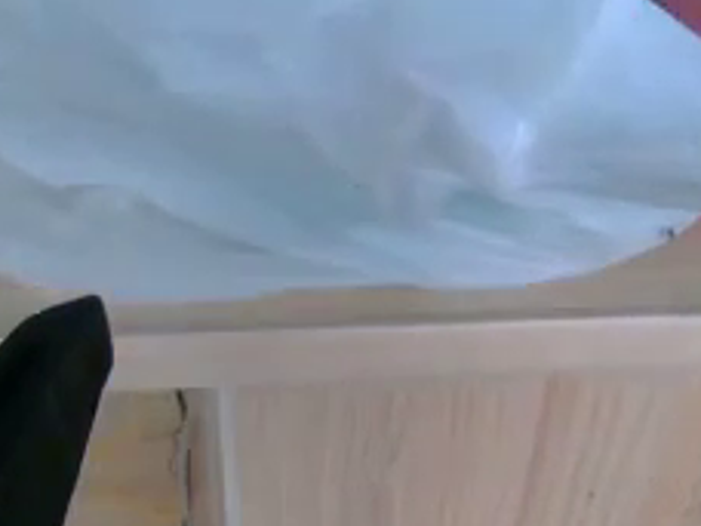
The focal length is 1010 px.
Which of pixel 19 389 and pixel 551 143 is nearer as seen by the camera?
pixel 19 389

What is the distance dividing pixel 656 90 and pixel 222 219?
0.341 feet

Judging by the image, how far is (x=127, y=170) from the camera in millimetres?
247

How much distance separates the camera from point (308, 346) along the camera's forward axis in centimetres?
25.7

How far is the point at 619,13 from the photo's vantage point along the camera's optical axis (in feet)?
0.661

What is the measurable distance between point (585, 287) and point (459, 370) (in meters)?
0.045

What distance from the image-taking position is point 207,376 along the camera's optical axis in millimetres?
258

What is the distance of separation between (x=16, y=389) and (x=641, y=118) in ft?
0.484

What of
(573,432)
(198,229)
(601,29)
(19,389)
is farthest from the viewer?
(573,432)

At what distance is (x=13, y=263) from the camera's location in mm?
251

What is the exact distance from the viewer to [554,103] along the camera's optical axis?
0.209m

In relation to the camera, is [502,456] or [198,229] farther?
[502,456]

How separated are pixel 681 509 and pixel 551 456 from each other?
5.8 cm

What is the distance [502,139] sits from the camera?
0.209 meters

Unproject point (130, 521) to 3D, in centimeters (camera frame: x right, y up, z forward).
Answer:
(-21.3, -25.7, 100.8)

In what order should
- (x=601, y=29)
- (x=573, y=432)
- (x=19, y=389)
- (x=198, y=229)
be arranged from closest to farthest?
(x=19, y=389), (x=601, y=29), (x=198, y=229), (x=573, y=432)

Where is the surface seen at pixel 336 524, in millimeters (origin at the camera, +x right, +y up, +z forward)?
(-3, -81, 309)

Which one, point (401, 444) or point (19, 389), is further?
point (401, 444)

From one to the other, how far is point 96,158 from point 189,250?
31mm

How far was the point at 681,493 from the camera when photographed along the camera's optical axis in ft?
1.042

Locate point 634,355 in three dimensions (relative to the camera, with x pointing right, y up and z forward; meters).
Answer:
(0.080, -0.026, 0.275)

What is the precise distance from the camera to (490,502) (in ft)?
1.018
